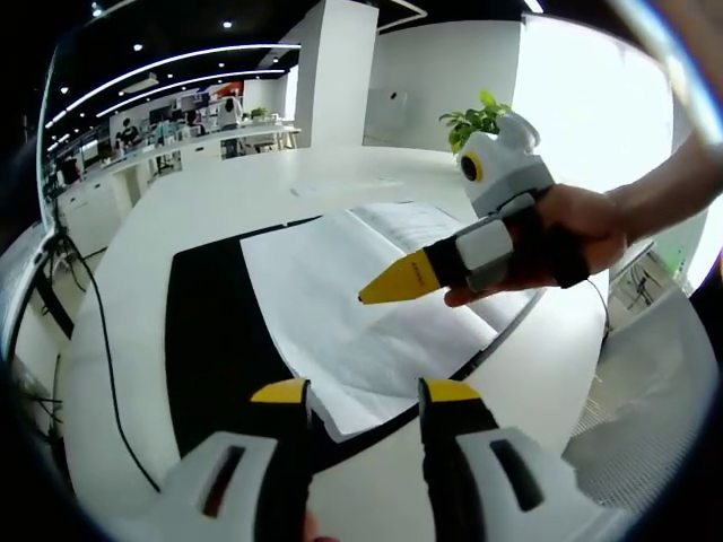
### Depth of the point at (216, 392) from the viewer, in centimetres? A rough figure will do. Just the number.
14

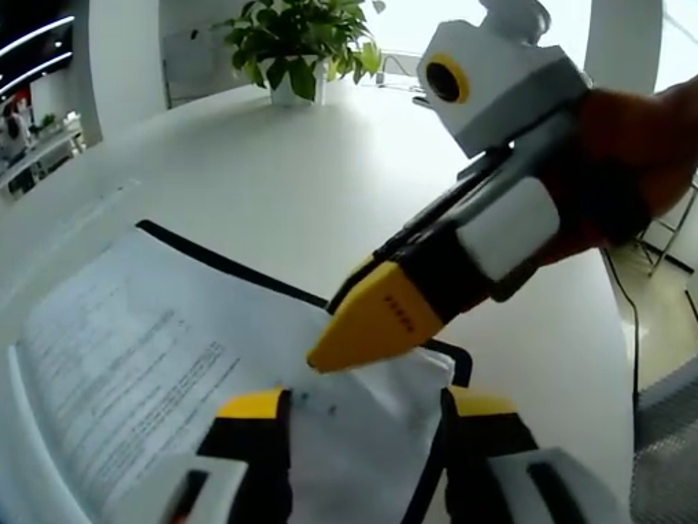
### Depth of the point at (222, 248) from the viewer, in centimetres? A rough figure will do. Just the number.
21

